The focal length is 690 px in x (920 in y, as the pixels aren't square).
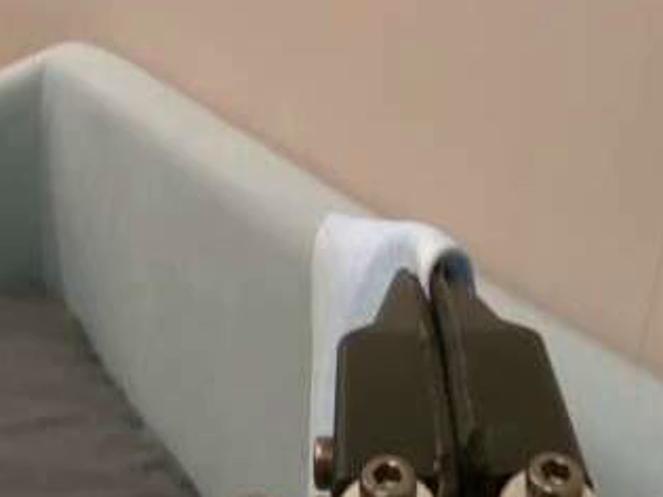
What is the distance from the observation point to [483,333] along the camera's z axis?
122 mm

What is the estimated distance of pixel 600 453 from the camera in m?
0.535

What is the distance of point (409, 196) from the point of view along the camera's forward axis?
0.744 meters

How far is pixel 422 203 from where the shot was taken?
2.399 feet

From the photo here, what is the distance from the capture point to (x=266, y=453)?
2.876 ft

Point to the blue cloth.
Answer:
(377, 251)
